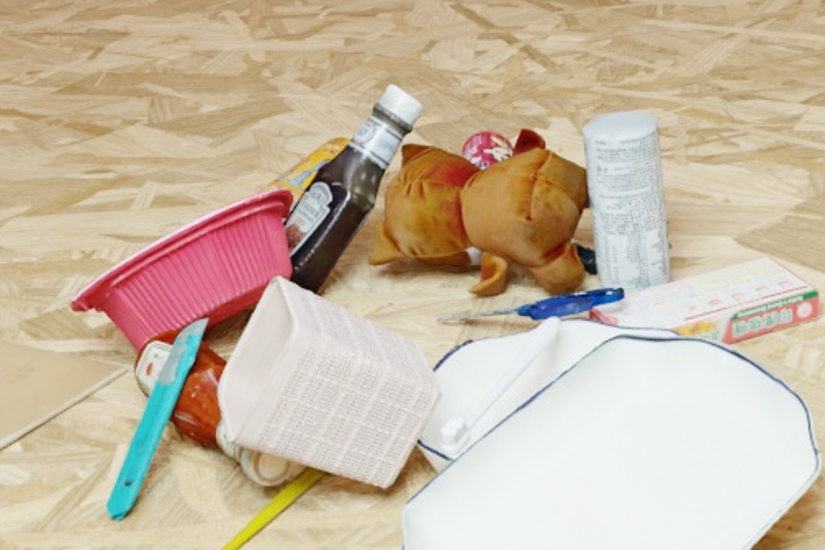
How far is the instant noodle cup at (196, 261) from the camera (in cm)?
117.6
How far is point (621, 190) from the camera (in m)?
1.133
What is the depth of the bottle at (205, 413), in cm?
103.8
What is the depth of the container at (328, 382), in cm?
94.8
